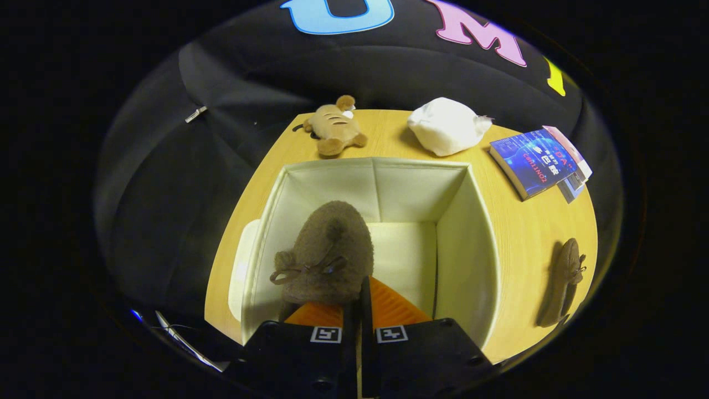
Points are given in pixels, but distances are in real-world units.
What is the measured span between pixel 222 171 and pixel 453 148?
0.861 meters

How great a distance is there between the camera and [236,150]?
0.665 meters

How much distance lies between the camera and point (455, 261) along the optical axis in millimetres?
181

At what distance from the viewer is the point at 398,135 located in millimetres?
417

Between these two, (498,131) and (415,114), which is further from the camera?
(498,131)

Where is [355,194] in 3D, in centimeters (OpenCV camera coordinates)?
(-0.4, -1.6, 22.1)

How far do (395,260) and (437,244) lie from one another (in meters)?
0.073

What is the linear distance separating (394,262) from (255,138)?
32.51 inches

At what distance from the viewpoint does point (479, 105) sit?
427 mm

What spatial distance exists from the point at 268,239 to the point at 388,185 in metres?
0.139

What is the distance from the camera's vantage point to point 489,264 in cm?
10.7

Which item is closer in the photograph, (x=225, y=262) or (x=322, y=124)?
(x=225, y=262)

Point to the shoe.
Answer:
(329,249)

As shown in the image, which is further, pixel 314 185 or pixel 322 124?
pixel 322 124

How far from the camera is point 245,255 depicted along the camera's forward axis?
307mm

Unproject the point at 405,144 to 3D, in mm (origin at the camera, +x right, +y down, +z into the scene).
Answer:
(108, -168, 396)

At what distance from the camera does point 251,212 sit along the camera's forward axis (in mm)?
372

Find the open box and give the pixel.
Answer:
[477,233]

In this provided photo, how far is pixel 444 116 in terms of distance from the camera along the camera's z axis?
282mm
